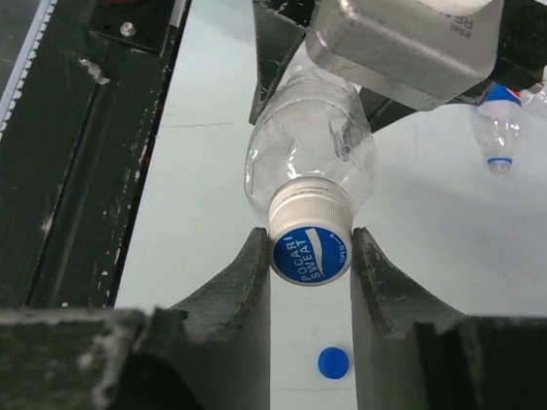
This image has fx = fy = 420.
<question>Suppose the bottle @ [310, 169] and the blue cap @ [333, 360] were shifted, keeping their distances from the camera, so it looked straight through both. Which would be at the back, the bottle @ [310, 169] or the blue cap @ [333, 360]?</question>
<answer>the blue cap</answer>
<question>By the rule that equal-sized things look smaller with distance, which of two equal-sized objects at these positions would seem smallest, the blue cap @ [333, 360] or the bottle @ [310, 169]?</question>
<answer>the blue cap</answer>
